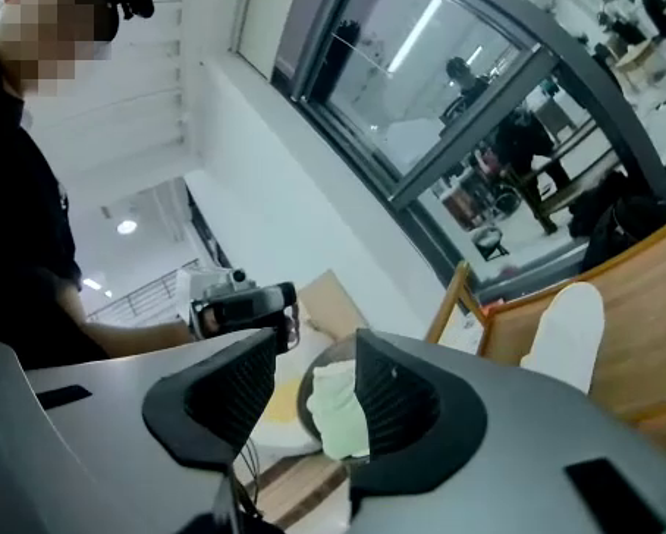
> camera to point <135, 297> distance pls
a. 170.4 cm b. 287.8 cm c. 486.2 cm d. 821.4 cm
c
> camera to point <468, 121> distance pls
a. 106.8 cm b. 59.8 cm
b
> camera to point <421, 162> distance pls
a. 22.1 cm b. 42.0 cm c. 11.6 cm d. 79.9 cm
d
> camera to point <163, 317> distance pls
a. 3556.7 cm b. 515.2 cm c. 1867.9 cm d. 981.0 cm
b
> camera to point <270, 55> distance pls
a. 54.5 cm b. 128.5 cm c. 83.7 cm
c
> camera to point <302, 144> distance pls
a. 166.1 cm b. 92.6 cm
b
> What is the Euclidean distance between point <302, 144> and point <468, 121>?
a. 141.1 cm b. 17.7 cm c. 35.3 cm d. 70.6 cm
d
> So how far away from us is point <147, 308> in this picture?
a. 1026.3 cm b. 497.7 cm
b
